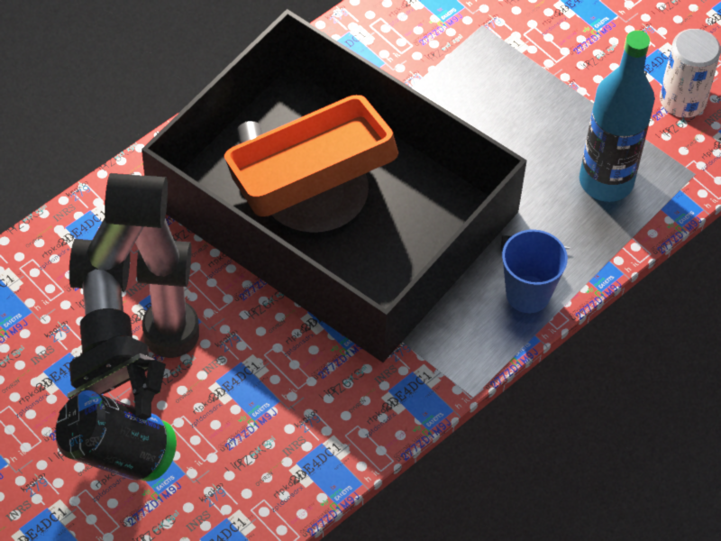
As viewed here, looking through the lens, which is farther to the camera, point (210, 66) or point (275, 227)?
point (210, 66)

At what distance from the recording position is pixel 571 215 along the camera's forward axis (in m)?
2.765

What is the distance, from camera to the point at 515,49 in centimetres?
291.4

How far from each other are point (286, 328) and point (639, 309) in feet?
3.253

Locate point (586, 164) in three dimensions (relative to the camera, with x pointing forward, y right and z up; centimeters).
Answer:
(274.6, 30.2, 14.2)

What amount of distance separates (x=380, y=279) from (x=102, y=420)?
0.666m

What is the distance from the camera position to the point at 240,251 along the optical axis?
2678 mm

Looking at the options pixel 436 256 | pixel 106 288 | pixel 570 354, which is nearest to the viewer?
pixel 106 288

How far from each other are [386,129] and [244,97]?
0.253 m

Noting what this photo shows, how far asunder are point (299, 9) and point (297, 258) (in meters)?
1.304

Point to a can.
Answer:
[689, 72]

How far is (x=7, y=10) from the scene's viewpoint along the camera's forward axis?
12.402 ft

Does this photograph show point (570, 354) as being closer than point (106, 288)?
No

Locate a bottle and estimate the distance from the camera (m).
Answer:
(618, 124), 2.632 m

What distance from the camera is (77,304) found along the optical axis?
2.669 metres

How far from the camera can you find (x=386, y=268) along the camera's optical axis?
8.883 feet

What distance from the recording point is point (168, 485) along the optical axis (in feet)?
8.311

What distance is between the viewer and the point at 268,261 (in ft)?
8.682

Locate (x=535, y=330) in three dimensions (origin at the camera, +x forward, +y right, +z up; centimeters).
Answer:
(266.6, 22.8, -7.8)
